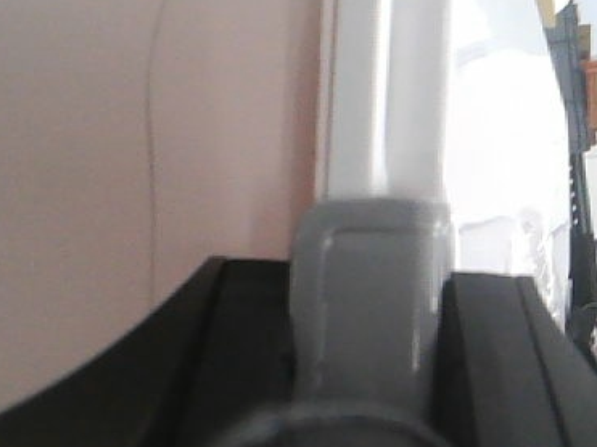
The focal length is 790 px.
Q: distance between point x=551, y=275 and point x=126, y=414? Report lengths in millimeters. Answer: I'd say 217 millimeters.
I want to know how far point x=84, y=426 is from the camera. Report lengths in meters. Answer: 0.075 meters or so.
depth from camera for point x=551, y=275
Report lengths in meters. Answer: It's 0.269 meters away.
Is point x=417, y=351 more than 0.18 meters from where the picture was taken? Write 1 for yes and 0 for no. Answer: 0
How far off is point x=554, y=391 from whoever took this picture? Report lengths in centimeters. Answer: That's 8.6 centimeters.
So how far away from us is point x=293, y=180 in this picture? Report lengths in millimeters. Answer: Approximately 128 millimeters.
